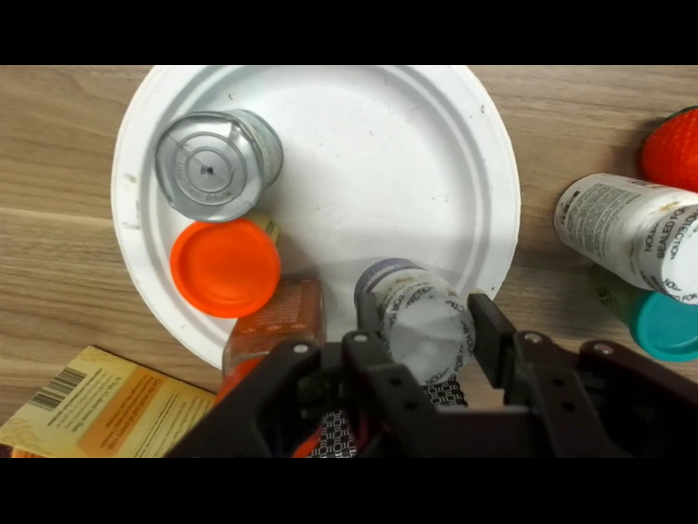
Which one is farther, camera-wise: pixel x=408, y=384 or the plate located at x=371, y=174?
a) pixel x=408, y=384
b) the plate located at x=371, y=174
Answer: b
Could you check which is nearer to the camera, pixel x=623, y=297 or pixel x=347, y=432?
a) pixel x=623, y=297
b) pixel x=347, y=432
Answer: a
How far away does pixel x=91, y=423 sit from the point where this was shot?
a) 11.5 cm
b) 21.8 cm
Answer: b
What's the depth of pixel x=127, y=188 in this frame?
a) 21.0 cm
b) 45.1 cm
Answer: a
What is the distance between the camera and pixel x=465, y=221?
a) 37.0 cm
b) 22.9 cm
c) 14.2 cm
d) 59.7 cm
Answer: b
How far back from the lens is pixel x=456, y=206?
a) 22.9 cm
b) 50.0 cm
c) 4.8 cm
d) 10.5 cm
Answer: a
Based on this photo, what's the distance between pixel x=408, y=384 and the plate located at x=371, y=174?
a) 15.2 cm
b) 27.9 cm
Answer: a
